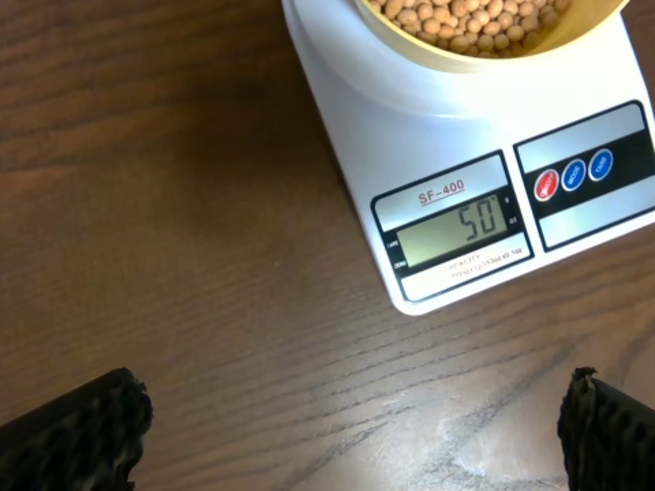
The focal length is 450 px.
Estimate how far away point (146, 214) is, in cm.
22.3
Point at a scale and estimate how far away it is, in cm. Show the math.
Location: (602, 82)
Endpoints: (339, 162), (633, 52)
Apparent size = sqrt((633 - 339)^2 + (162 - 52)^2) = 314 px
Real size ≈ 15.1 cm
Distance = focal length * real size / apparent size = 450 * 15.1 / 314 = 21.6 cm
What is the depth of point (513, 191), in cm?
21.2
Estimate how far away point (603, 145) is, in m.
0.213
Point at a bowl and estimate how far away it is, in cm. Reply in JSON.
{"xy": [493, 33], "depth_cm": 17.9}
